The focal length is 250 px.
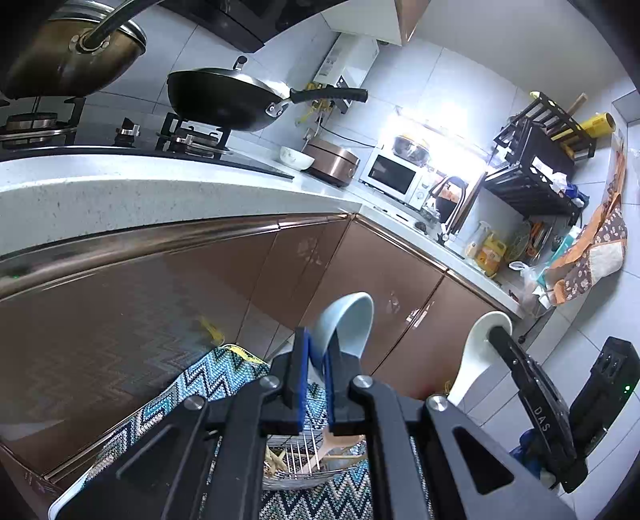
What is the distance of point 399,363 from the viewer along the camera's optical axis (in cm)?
105.6

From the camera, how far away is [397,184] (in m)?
1.369

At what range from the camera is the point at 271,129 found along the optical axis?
1.062m

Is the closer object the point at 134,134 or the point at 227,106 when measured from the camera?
the point at 134,134

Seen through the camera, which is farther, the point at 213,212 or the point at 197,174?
the point at 213,212

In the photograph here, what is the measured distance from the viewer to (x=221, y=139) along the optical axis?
497mm

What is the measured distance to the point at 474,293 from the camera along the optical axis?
0.867m

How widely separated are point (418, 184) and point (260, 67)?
1061 mm

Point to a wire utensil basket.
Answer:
(304, 456)

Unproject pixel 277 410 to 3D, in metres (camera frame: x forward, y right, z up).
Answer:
(0.067, -0.012, -0.044)

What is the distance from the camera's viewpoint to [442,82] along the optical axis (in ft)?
3.641

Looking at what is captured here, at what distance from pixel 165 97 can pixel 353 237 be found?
2.913 ft

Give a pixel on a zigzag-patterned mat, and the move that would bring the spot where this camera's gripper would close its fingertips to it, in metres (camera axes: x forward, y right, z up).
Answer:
(200,384), offset (0.238, -0.206, -0.170)

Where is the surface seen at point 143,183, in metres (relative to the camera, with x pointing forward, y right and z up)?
(0.151, -0.138, 0.068)

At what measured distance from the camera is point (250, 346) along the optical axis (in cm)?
68.9

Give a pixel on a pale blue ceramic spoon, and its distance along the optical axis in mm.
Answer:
[348,324], 154 mm

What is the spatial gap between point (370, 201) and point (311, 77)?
837 mm

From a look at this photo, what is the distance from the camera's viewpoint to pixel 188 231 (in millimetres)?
239

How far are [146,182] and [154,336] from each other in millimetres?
207

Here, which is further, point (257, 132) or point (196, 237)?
point (257, 132)
